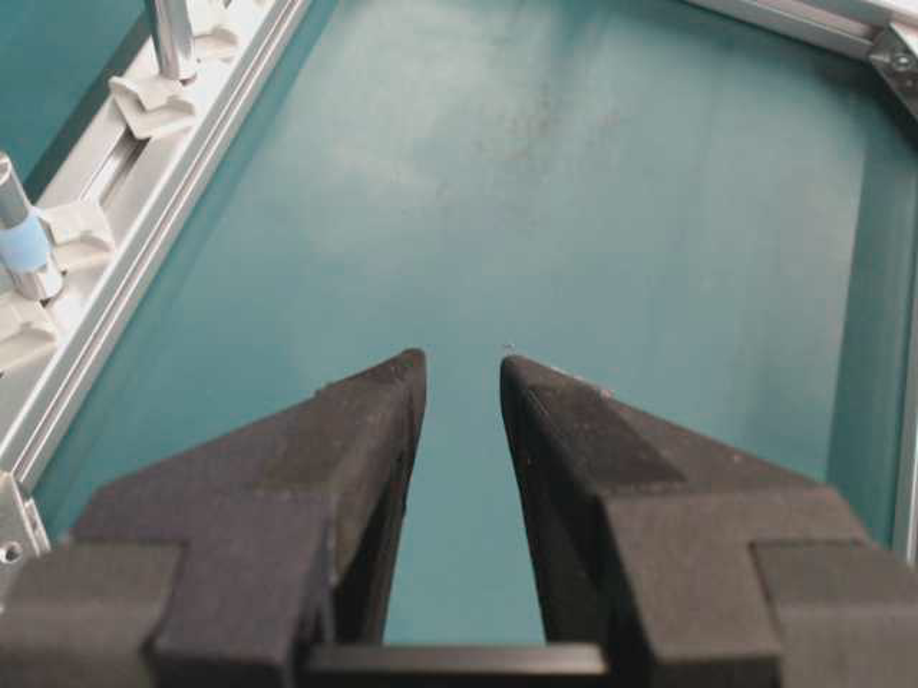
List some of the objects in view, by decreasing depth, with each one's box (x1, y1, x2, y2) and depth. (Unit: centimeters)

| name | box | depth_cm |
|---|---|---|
| metal rod | [145, 0, 198, 82] | 26.0 |
| silver aluminum rail | [0, 0, 311, 603] | 25.9 |

